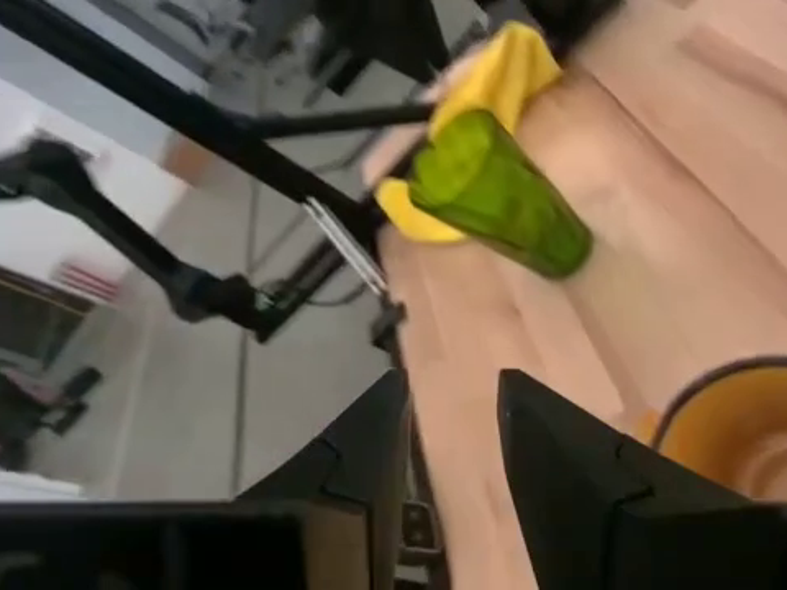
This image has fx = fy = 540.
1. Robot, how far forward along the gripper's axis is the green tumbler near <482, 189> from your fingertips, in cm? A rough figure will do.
About 29 cm.
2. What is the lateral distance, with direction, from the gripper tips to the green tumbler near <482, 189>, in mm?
For the green tumbler near <482, 189>: 40 mm to the right.
